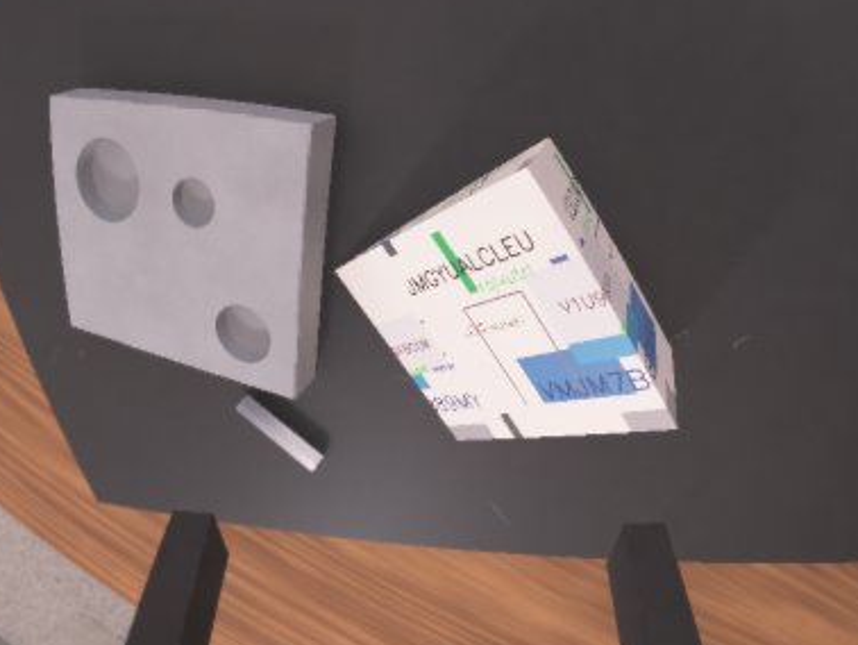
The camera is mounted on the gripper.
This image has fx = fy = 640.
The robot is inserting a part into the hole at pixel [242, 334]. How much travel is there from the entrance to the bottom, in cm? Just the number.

0.6

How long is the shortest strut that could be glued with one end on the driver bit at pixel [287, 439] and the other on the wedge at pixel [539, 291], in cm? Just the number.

4.7

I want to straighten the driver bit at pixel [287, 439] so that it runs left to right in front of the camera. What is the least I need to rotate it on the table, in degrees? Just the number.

37

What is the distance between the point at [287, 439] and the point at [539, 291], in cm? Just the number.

11.5

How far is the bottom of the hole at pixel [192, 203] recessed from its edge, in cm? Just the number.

0.5

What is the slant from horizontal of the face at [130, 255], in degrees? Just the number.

0

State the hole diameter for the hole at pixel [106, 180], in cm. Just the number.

2.8

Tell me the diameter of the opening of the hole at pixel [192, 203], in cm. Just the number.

1.5

